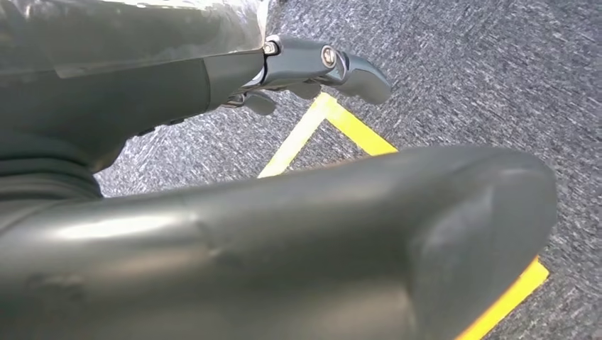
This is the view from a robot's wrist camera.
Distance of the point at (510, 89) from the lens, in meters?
0.573

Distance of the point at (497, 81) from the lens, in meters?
0.581

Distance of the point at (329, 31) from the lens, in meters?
0.695

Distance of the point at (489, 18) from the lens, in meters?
0.594

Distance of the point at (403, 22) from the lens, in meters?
0.645

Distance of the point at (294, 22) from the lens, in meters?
0.725

